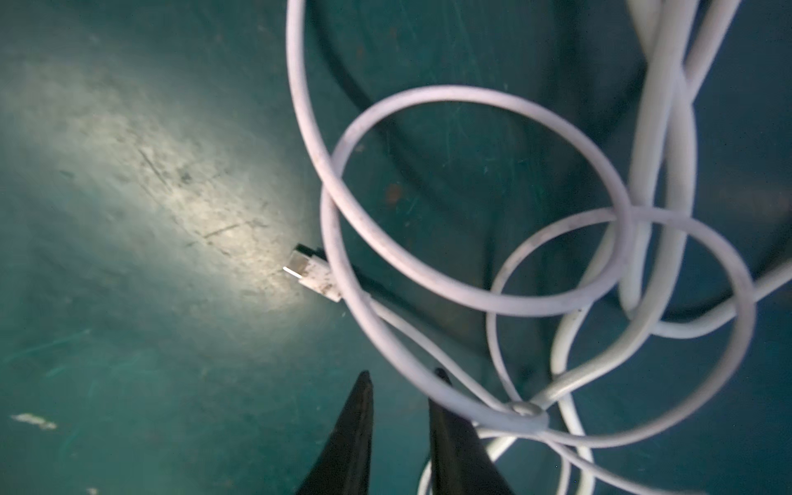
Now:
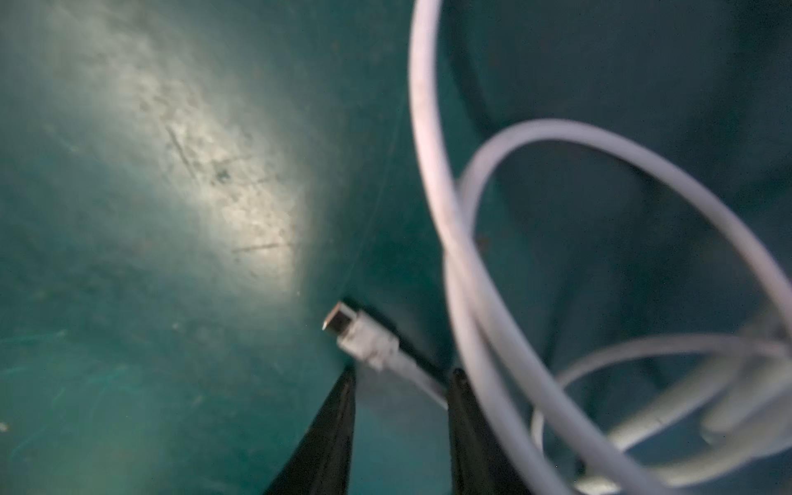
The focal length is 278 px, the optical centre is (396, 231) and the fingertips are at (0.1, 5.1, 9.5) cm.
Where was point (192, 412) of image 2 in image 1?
[201, 385]
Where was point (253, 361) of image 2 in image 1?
[240, 328]
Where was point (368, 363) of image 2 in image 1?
[325, 294]
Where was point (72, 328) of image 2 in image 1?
[94, 325]
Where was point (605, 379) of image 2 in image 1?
[544, 287]
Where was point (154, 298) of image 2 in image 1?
[153, 287]
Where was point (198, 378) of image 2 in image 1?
[200, 352]
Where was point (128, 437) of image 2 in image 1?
[153, 418]
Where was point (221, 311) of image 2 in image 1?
[206, 289]
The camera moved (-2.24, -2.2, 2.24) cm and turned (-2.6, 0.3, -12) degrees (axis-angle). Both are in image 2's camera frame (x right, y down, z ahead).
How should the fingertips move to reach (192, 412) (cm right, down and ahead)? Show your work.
Match in image 1: (201, 385)
Lens distortion: small
With the camera's turn undone = (201, 385) rotated by (2.6, -0.3, 12) degrees = (177, 327)
Disparity in y = 327 - 412 = -85 px
Pixels from centre = 327 - 231 = 96 px
Depth = (focal length * move down - pixels from centre * move ahead) / disparity = (278 * (-2.2) - 96 * 2.24) / (-85) = (-611.6 - 215.04) / (-85) = -826.64 / (-85) = 9.7 cm
Right of the camera: about -7.2 cm
Down from the camera: about 5.9 cm
Offset = (right, down, depth) - fingertips = (-7.2, 5.9, 9.7) - (0.1, 5.1, 9.5) = (-7.3, 0.8, 0.2) cm
Between the fingers? no
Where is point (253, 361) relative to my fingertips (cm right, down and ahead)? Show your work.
Match in image 1: (240, 328)
Lens distortion: small
With the camera's turn undone = (240, 328) rotated by (2.6, -0.3, 12) degrees = (225, 280)
Disparity in y = 280 - 361 = -81 px
Pixels from centre = 280 - 231 = 49 px
Depth = (focal length * move down - pixels from centre * move ahead) / disparity = (278 * (-2.2) - 49 * 2.24) / (-81) = (-611.6 - 109.76) / (-81) = -721.36 / (-81) = 8.9 cm
Right of the camera: about -4.6 cm
Down from the camera: about 3.9 cm
Offset = (right, down, depth) - fingertips = (-4.6, 3.9, 8.9) - (0.1, 5.1, 9.5) = (-4.7, -1.2, -0.6) cm
Between the fingers? maybe
